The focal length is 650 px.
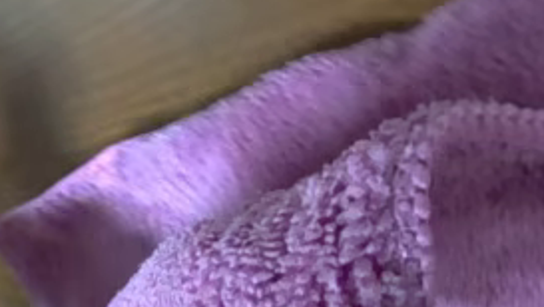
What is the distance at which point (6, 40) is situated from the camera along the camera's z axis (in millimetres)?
344

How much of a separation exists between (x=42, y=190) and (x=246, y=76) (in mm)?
158

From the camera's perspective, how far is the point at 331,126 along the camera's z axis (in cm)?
17.9

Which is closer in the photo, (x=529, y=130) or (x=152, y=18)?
(x=529, y=130)

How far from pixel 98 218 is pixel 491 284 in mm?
172

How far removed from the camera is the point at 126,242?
0.252 meters

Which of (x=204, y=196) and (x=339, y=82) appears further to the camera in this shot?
(x=204, y=196)

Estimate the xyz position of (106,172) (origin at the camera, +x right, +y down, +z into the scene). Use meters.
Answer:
(-0.063, 0.008, 0.251)

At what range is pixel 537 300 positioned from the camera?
12.9cm

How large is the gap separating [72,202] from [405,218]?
0.204m

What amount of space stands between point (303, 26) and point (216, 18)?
4.1 cm

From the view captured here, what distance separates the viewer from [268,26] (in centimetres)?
20.5

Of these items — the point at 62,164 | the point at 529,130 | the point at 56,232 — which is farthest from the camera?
the point at 62,164

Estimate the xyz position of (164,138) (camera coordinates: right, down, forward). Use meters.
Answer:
(-0.037, -0.005, 0.228)

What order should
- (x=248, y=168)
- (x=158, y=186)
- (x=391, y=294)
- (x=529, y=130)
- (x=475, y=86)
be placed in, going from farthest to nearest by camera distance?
(x=158, y=186), (x=248, y=168), (x=475, y=86), (x=529, y=130), (x=391, y=294)

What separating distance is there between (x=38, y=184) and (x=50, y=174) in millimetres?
14

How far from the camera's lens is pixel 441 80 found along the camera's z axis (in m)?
0.156

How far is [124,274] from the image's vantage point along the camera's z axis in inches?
10.02

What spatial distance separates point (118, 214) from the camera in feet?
0.828

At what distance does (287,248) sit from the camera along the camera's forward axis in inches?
3.73

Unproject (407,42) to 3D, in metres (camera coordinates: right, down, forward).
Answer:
(0.035, -0.028, 0.164)

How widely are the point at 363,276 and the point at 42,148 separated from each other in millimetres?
267

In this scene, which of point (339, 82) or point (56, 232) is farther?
point (56, 232)
